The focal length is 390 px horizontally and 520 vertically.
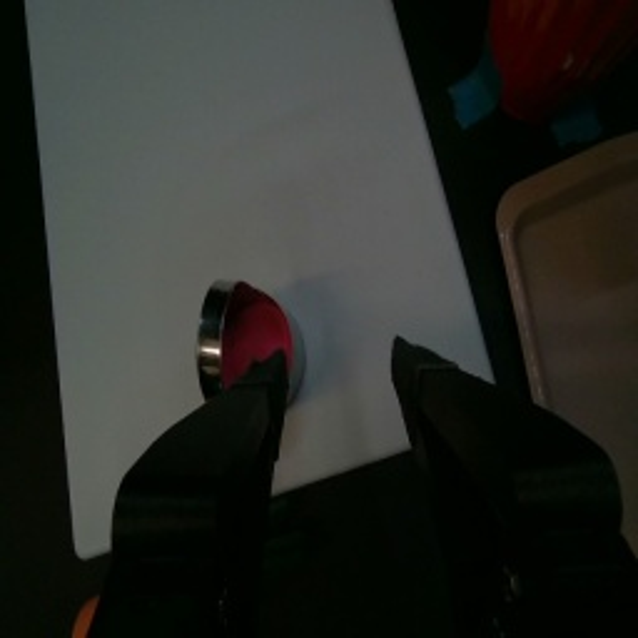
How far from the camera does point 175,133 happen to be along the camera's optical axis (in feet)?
0.883

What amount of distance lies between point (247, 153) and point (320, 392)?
0.416 feet

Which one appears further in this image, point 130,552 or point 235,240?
point 235,240

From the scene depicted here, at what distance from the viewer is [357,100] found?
0.810ft

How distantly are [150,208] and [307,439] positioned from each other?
0.521 feet

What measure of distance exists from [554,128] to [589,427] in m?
0.128

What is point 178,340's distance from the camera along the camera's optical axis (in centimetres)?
24.9

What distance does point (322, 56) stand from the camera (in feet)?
0.839

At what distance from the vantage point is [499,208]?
21.6 centimetres

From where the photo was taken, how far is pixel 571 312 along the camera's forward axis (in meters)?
0.212

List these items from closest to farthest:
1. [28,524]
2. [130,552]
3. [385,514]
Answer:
[130,552] < [385,514] < [28,524]

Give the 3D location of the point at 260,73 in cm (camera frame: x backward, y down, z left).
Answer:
(-26.3, -12.5, 3.9)

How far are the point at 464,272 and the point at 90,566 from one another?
0.267 m

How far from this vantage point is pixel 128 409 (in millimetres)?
250

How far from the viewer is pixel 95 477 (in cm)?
24.9

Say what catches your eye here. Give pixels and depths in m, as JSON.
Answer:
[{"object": "metal cutter", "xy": [245, 342], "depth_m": 0.213}, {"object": "white board", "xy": [225, 178], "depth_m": 0.257}]

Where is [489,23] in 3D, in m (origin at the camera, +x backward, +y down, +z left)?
(-0.207, -0.119, -0.092)
